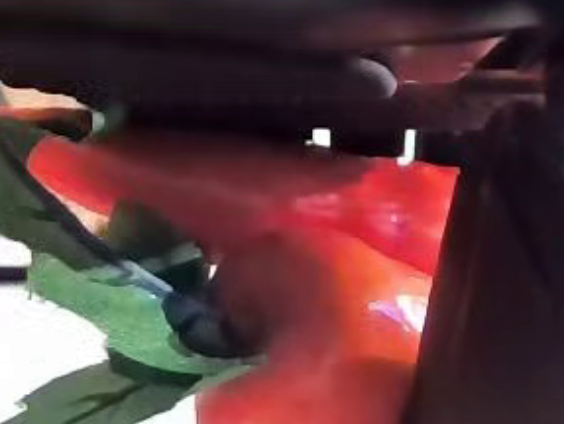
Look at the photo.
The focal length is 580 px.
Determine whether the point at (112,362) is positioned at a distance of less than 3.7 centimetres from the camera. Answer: no
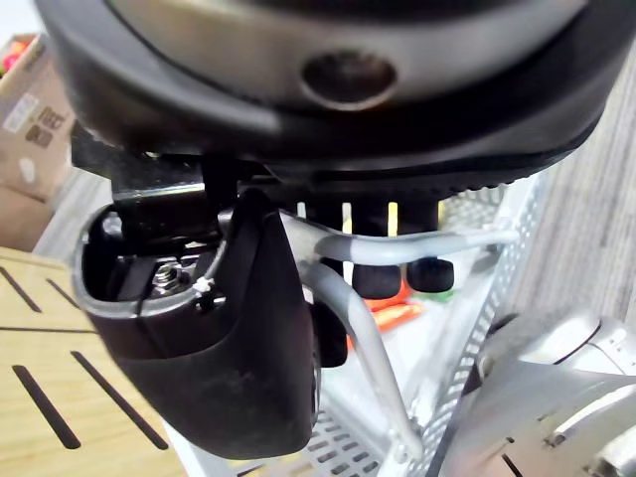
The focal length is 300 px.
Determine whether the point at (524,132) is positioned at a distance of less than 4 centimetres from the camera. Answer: no
